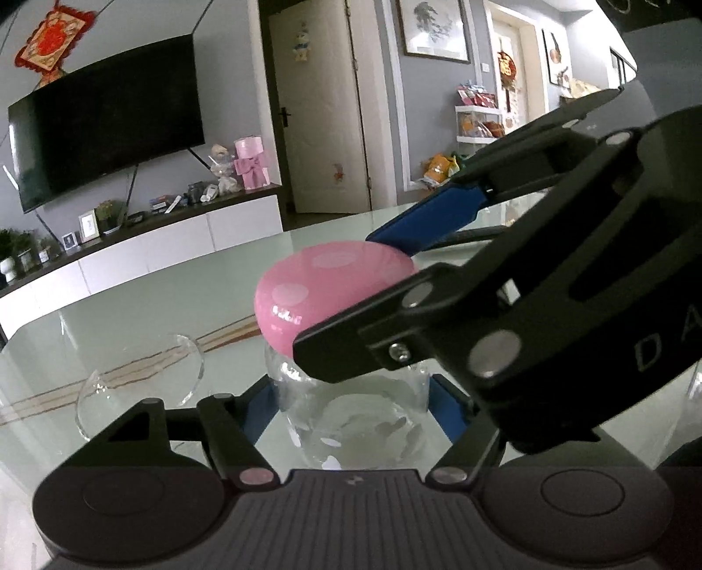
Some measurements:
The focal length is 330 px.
I'd like the distance from the camera to the surface at column 315, row 409. ~127 mm
the camera and the surface at column 189, row 389 less than 400 mm apart? Write 1 for yes and 0 for no. 1
When you look at this photo, can you tell me which of the two, the surface at column 277, row 325 or the surface at column 408, row 398, is positioned farther away from the camera that took it? The surface at column 408, row 398
Going by depth from the camera, is the surface at column 307, row 303 the nearer one relative to the surface at column 257, row 363? Write 1 for yes and 0 for no. 1
So is the surface at column 365, row 394 further from the camera than 68 mm, would you say? Write 1 for yes and 0 for no. 1
Using depth, how far is the surface at column 408, row 398 from the surface at column 189, row 389? ~203 mm
what's the real distance the surface at column 257, row 363 to the surface at column 365, row 394 ~174 mm
